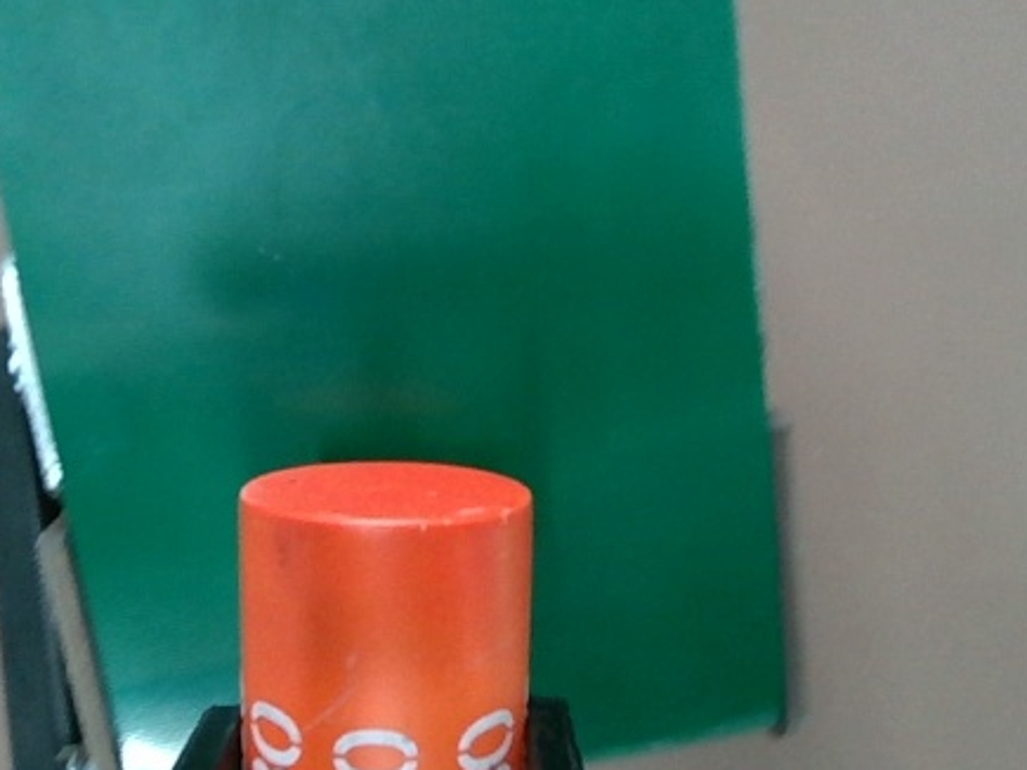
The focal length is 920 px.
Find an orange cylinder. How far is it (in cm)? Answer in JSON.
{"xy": [386, 570], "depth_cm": 13.1}
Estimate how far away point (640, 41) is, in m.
0.18
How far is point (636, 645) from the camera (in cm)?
20.7
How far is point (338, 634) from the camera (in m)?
0.13
